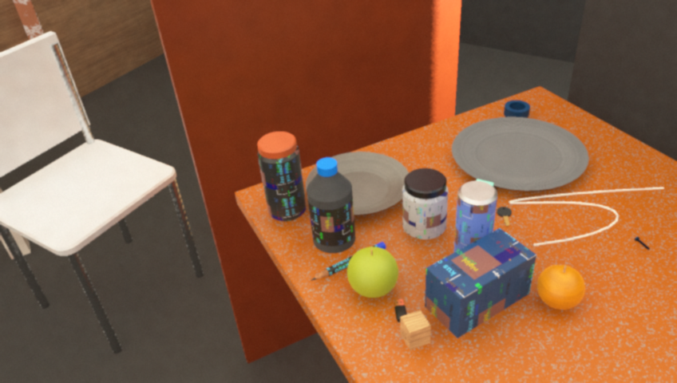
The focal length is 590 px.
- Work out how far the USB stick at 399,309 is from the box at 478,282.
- Just about 12.3 centimeters.
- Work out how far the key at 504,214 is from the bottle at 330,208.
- Just about 29.8 centimeters.
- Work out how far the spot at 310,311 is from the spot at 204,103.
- Just about 63.4 centimeters.
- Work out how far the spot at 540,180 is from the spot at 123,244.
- Just about 176.0 centimeters.
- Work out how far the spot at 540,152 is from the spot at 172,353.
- Just about 131.9 centimeters.
